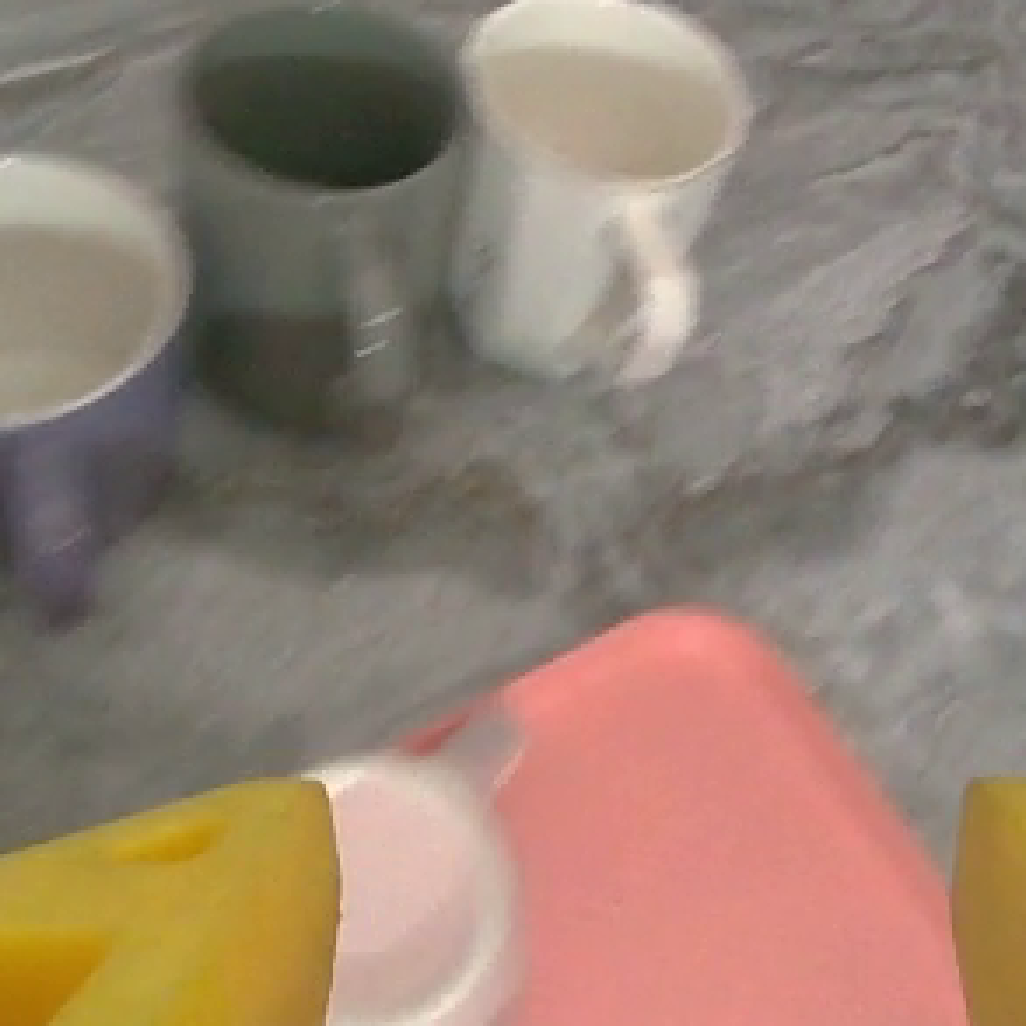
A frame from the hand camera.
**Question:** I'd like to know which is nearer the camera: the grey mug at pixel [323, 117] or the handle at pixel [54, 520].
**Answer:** It's the handle.

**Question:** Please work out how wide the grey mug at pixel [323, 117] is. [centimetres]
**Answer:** I'd put it at 7.2cm.

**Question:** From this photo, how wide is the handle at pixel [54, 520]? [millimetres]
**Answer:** Roughly 19mm.

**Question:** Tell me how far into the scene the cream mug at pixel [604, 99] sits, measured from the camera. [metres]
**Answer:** Maybe 0.436m.

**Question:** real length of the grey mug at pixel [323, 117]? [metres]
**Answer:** 0.129m, roughly.

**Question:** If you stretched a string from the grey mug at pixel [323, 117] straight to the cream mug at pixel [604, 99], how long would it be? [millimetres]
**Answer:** About 88mm, straight-line.

